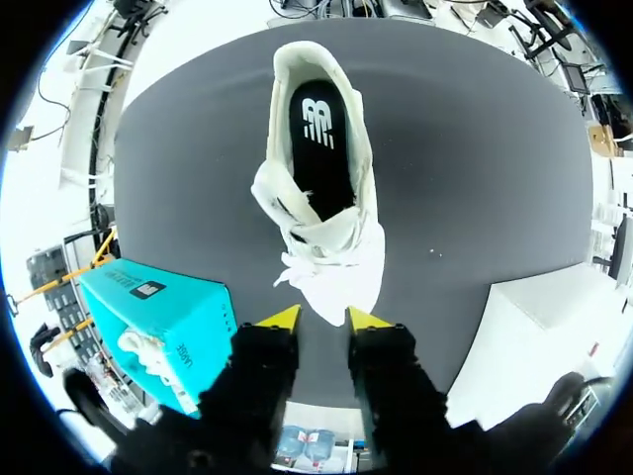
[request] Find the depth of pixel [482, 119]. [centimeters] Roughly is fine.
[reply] 19 centimeters.
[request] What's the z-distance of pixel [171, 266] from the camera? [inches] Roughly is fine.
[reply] About 12 inches from the camera.
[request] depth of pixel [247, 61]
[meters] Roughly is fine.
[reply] About 0.22 meters from the camera.
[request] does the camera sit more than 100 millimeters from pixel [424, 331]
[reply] Yes
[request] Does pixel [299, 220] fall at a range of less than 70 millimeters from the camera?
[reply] No
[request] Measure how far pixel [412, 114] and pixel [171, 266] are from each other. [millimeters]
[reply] Somewhere around 456 millimeters.
